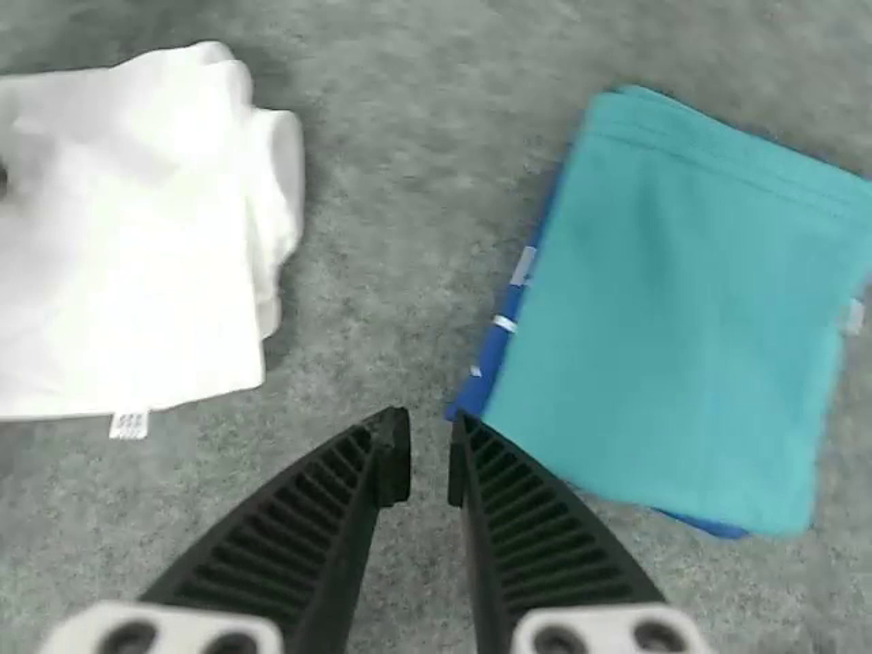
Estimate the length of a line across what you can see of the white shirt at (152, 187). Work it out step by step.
Actual span ~ 15.9 cm
Endpoints: (152, 52), (152, 410)
Apparent span = 410 - 52 = 358 px
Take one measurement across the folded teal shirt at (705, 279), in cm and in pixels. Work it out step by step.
Actual span ~ 16.6 cm
Endpoints: (614, 499), (763, 141)
Apparent span = sqrt((763 - 614)**2 + (499 - 141)**2) = 388 px
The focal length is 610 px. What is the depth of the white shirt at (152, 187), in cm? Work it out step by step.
Distance from the camera = focal length * actual span / apparent span = 610 * 15.9 / 358 = 27.1 cm
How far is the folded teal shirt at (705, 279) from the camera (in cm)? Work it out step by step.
Distance from the camera = focal length * actual span / apparent span = 610 * 16.6 / 388 = 26.1 cm
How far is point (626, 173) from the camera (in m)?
0.27
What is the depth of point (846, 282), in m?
0.26
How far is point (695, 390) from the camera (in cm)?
26.2
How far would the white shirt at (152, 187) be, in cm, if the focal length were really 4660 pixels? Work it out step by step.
Distance from the camera = focal length * actual span / apparent span = 4660 * 15.9 / 358 = 207.0 cm
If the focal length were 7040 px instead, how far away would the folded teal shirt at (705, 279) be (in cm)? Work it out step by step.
Distance from the camera = focal length * actual span / apparent span = 7040 * 16.6 / 388 = 301.2 cm
